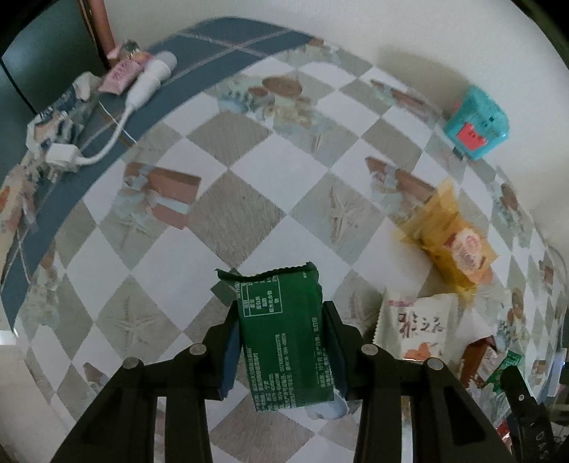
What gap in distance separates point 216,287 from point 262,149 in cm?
13.1

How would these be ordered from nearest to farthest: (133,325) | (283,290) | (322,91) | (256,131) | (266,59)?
1. (283,290)
2. (133,325)
3. (256,131)
4. (322,91)
5. (266,59)

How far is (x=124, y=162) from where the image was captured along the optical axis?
7.47 inches

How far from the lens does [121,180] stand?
0.599 ft

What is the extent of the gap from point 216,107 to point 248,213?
0.14 meters

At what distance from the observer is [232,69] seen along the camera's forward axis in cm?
25.3

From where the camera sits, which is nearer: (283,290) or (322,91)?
(283,290)

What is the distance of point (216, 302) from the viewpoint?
15.6 cm

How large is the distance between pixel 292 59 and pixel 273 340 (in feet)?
1.18

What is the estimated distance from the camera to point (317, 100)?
0.24 m

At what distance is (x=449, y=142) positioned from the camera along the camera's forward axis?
0.823ft

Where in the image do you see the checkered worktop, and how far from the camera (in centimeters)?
(245, 202), 18.5 centimeters

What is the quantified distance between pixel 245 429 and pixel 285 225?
0.17 m

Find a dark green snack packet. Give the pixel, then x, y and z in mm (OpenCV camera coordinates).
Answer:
(285, 339), at (1, 49, 95)

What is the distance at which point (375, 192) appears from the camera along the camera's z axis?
0.20m

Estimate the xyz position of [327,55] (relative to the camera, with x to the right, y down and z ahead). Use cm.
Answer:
(7.0, -29.0, 28.7)

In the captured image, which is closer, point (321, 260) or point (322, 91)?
point (321, 260)

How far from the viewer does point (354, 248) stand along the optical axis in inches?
7.10

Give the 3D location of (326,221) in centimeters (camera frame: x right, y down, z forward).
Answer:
(3.4, -0.8, 18.6)
